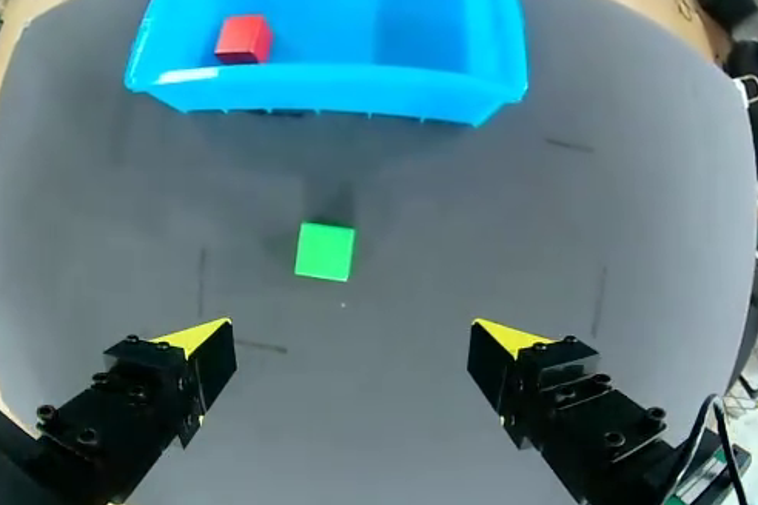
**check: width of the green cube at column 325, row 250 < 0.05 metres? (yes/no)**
Yes.

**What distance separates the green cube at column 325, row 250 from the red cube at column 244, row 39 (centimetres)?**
Around 14.8 centimetres.

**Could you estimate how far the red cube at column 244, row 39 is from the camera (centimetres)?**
Around 18.5 centimetres.

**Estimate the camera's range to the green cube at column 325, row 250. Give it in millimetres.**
Around 179 millimetres.

